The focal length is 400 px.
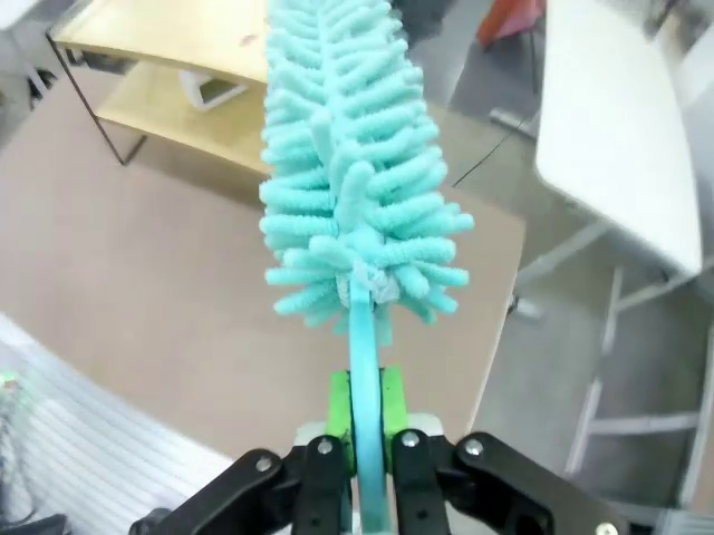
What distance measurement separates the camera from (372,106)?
0.440ft

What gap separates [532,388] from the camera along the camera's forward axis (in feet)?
5.083

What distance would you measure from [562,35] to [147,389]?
1388mm

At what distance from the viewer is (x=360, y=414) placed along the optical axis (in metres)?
0.116

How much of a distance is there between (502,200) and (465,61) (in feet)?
2.951

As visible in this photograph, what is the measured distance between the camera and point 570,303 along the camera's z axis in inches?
66.50

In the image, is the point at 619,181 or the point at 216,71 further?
the point at 619,181

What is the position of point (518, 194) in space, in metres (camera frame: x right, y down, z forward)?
(0.772, -0.387, 1.810)

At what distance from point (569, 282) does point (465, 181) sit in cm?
68.9

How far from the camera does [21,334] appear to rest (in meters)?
0.676

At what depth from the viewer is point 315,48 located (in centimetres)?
14.5

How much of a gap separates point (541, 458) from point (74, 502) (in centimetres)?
165.3

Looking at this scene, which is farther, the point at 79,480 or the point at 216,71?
the point at 79,480

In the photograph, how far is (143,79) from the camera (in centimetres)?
56.2

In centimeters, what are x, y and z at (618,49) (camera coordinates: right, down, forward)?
(88.9, -76.8, 101.1)

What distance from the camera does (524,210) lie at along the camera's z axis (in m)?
1.787

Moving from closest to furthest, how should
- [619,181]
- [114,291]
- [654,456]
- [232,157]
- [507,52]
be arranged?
[232,157] < [114,291] < [619,181] < [654,456] < [507,52]
